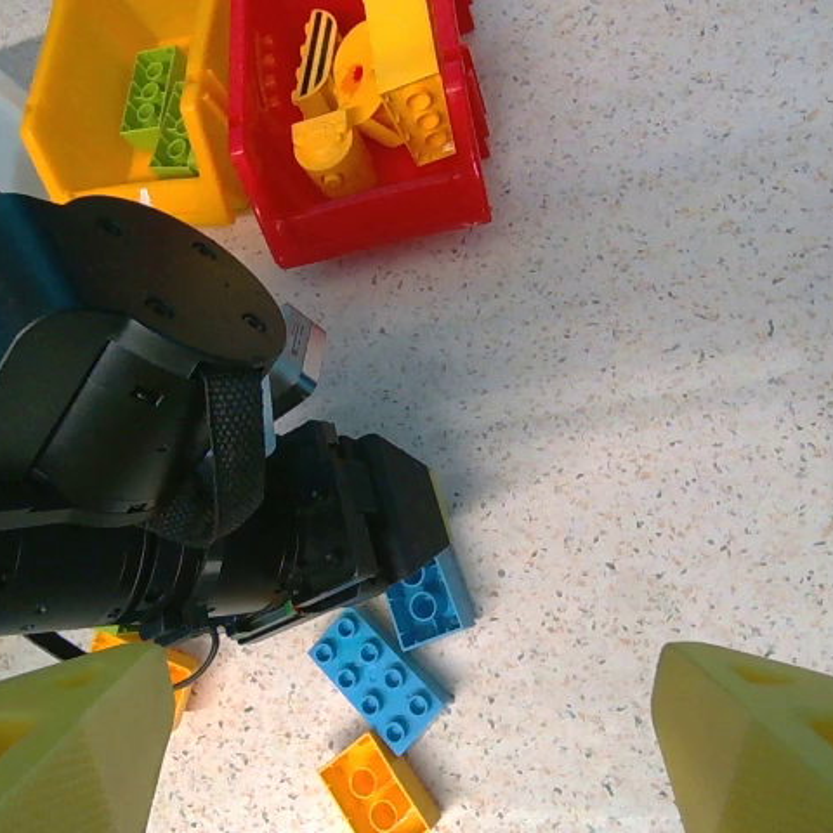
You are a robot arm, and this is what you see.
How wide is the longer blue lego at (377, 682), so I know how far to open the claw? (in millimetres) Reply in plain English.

The longer blue lego at (377, 682) is roughly 33 mm across.

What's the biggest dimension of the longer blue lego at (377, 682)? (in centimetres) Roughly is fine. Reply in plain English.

Along its longest axis, the longer blue lego at (377, 682) measures 6 cm.

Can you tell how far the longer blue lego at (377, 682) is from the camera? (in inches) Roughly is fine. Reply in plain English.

The distance between the lens and the longer blue lego at (377, 682) is 12 in.

